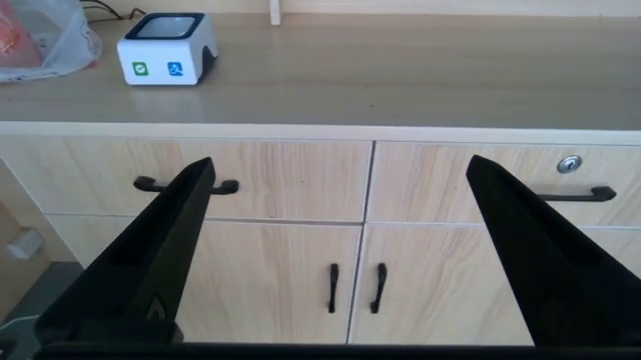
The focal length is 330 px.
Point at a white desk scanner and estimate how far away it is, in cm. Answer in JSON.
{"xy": [167, 49], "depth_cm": 39.6}
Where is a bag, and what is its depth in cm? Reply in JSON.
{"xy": [67, 45], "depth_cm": 47.0}
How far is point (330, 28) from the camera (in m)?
0.613
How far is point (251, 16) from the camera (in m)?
0.672
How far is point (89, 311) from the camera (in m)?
0.062
